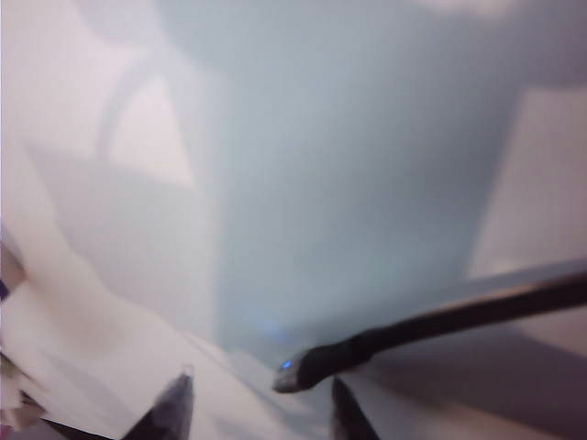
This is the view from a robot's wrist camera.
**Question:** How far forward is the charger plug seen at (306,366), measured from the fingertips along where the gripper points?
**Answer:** 0.9 cm

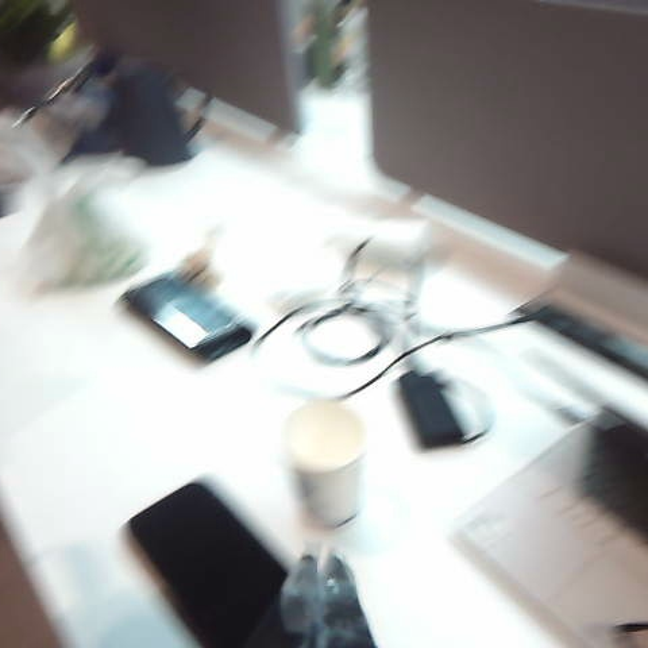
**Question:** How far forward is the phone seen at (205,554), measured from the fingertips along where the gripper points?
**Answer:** 25.0 cm

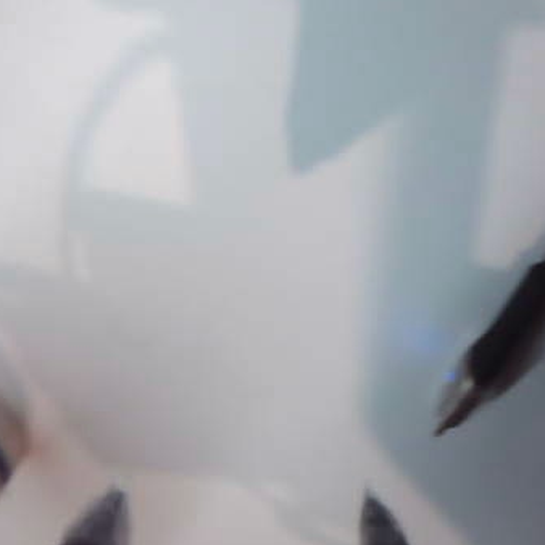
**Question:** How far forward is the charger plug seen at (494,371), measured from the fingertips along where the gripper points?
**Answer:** 3.7 cm

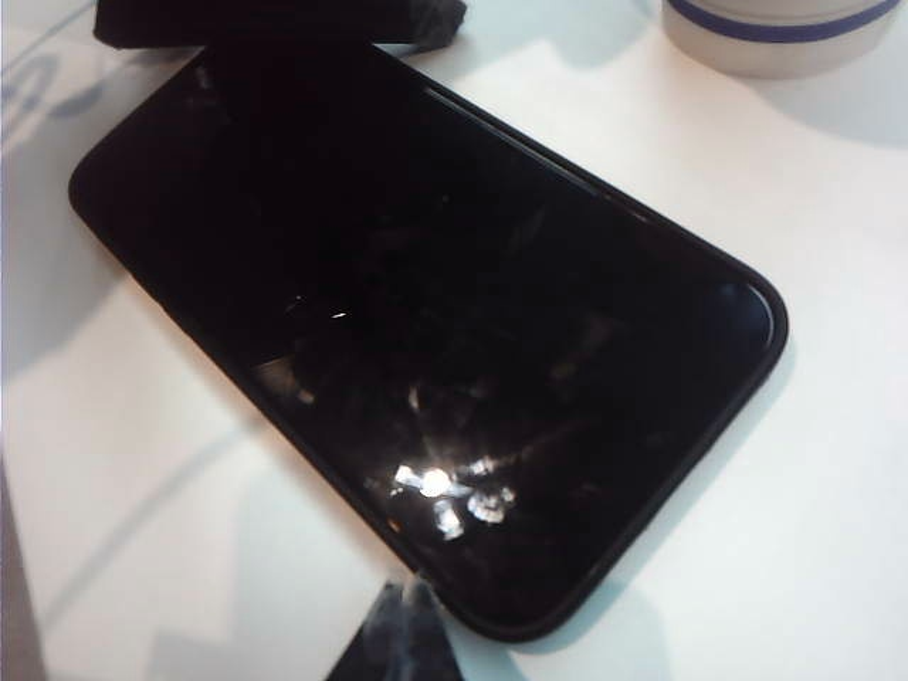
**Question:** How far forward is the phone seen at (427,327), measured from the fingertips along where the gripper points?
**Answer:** 5.1 cm

